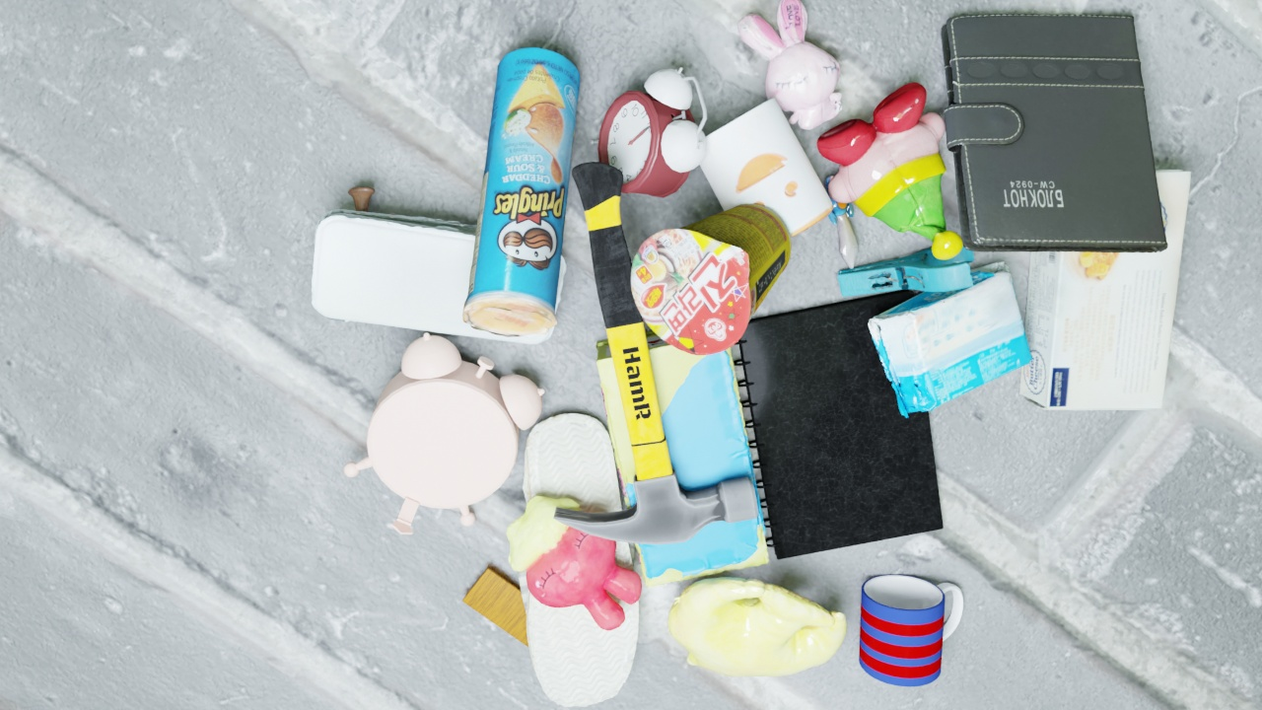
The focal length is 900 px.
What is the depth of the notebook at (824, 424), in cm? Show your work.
Edge pixels: (819, 305), (863, 543)
Actual size ≈ 22.5 cm
Size in pixels = √((863 − 819)² + (543 − 305)²) = 242 px
Distance from the camera = focal length × actual size / size in pixels = 900 × 22.5 / 242 = 83.7 cm
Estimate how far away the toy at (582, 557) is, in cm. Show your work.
Edge pixels: (520, 516), (622, 624)
Actual size ≈ 13.1 cm
Size in pixels = √((622 − 520)² + (624 − 516)²) = 149 px
Distance from the camera = focal length × actual size / size in pixels = 900 × 13.1 / 149 = 79.1 cm
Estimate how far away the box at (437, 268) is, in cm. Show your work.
Edge pixels: (311, 300), (551, 332)
Actual size ≈ 20.6 cm
Size in pixels = √((551 − 311)² + (332 − 300)²) = 242 px
Distance from the camera = focal length × actual size / size in pixels = 900 × 20.6 / 242 = 76.6 cm
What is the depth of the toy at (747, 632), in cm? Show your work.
Edge pixels: (668, 616), (844, 638)
Actual size ≈ 16.4 cm
Size in pixels = √((844 − 668)² + (638 − 616)²) = 177 px
Distance from the camera = focal length × actual size / size in pixels = 900 × 16.4 / 177 = 83.4 cm
